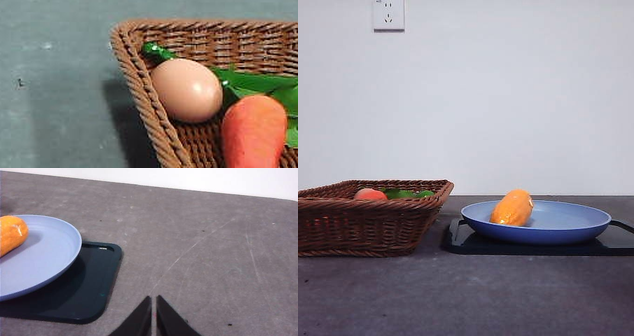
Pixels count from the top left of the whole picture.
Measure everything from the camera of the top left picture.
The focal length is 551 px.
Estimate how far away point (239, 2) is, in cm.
71.5
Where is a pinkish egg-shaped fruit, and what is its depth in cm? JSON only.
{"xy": [188, 89], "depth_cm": 38.9}
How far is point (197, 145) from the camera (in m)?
0.39
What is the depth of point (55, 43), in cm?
56.1
